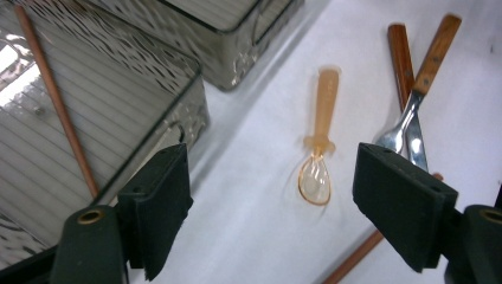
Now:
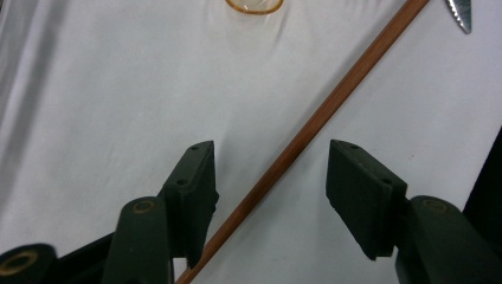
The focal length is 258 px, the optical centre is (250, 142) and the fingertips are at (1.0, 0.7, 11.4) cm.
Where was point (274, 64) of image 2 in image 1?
[318, 229]
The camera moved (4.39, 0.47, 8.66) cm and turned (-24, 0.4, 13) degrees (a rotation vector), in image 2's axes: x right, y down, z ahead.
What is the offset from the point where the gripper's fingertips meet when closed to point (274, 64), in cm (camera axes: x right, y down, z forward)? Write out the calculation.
Match in image 1: (318, 229)
Lens distortion: small
Corrected for the turn = (318, 229) rotated by (24, -0.4, -13) degrees = (319, 102)
Disparity in x = 319 - 274 = 45 px
Pixels from centre = 319 - 250 = 69 px
Depth = (focal length · move right - pixels from centre · move ahead) / disparity = (258 · 4.39 - 69 · 8.66) / 45 = (1132.62 - 597.54) / 45 = 535.08 / 45 = 11.9 cm
Right of the camera = (x - centre x) · depth / focal length = (274 - 250) · 11.9 / 258 = 1.1 cm
Down from the camera = (y - centre y) · depth / focal length = (64 - 142) · 11.9 / 258 = -3.6 cm
From the fingertips = (right, down, depth) - fingertips = (1.1, -3.6, 11.9) - (1.0, 0.7, 11.4) = (0.1, -4.3, 0.5) cm
Is that point where the fingertips would close? no
